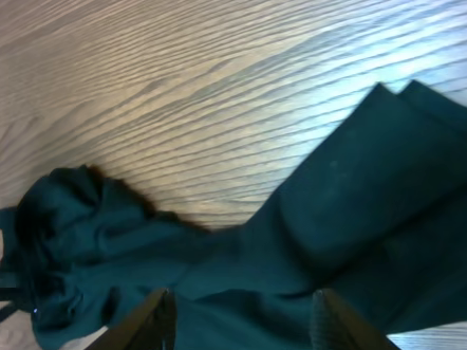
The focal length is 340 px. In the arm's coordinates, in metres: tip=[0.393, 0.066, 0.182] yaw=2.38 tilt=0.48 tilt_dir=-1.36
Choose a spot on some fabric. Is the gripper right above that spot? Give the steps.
Fabric: pixel (422, 219)
Going straight down, the gripper lands at: (338, 191)
Gap right in the picture: about 0.058 m
Gap up in the picture: about -0.014 m
Picture right, in the arm's axes = (cos(yaw), sin(yaw)) = (cos(2.38), sin(2.38)) = (-0.724, 0.690)
Picture up, in the arm's axes = (-sin(yaw), cos(yaw)) = (-0.690, -0.724)
Move = gap right * picture right + gap up * picture up = 0.058 * (-0.724, 0.690) + (-0.014) * (-0.690, -0.724) = (-0.032, 0.050) m
Goal = tip + move = (0.393, 0.066) + (-0.032, 0.050) = (0.361, 0.116) m
Distance to move = sqrt((-0.032)^2 + 0.050^2) = 0.059 m
Lined up (within 0.02 m)? 0.059 >= 0.02, so no
